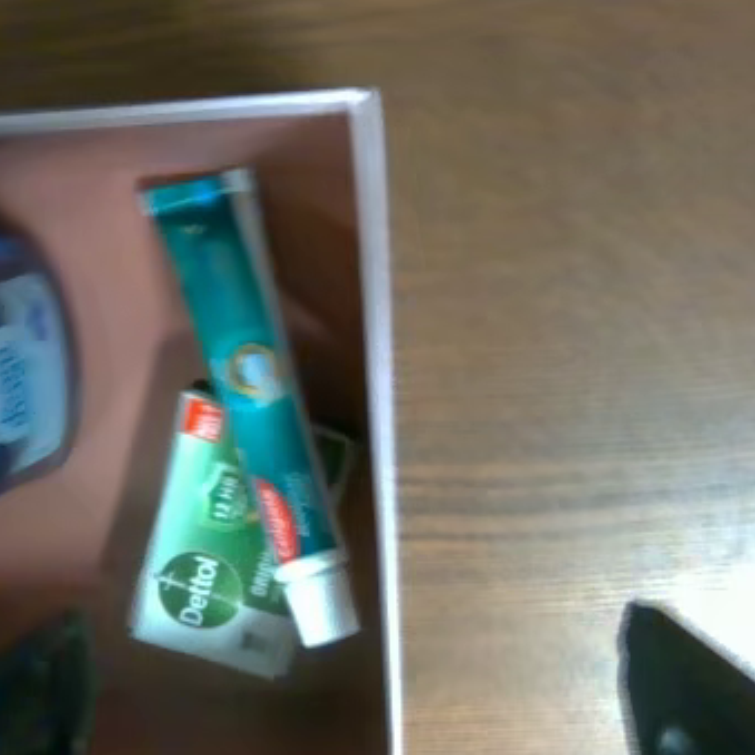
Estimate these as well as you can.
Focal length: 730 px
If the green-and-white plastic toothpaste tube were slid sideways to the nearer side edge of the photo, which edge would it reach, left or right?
left
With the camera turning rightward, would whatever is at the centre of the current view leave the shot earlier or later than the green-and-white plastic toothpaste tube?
later
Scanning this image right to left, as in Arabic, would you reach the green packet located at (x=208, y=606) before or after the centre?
after
